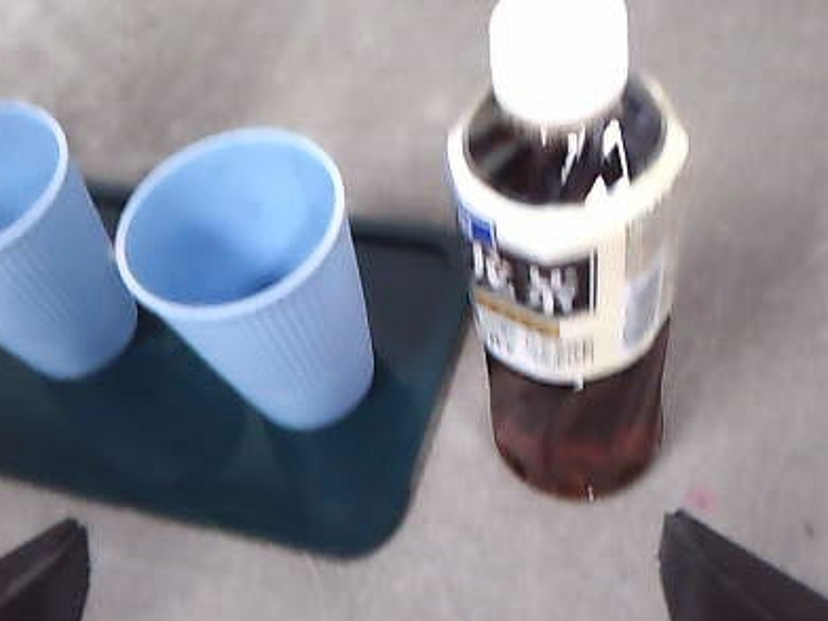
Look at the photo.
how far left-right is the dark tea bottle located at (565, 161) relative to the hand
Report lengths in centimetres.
Just about 4.4 centimetres to the right.
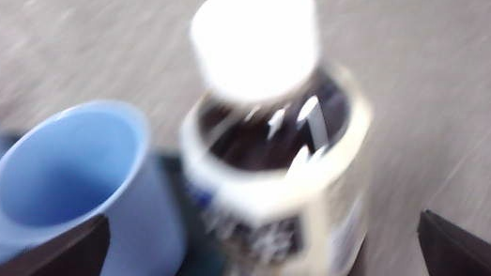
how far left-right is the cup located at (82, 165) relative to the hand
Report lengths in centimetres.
Just about 11.4 centimetres to the left.
